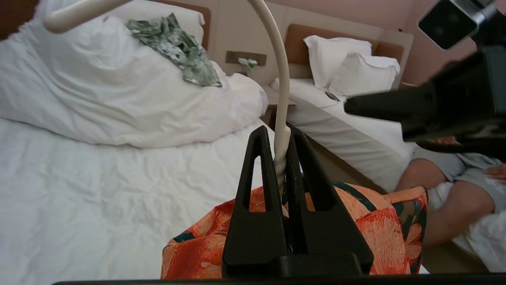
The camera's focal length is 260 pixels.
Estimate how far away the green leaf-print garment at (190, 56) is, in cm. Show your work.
Physical span ≈ 35.3 cm
Edges: (147, 20), (221, 82)
Span in the image = √((221 − 147)² + (82 − 20)²) = 97 px
Distance from the camera = focal length × physical span / span in the image = 260 × 35.3 / 97 = 94.6 cm
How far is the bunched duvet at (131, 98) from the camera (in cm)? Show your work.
Physical span ≈ 36.2 cm
Edges: (128, 144), (136, 39)
Span in the image = √((136 − 128)² + (144 − 39)²) = 105 px
Distance from the camera = focal length × physical span / span in the image = 260 × 36.2 / 105 = 89.6 cm
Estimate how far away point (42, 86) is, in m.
0.829
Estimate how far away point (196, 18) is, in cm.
149.5
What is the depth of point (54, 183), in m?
0.666
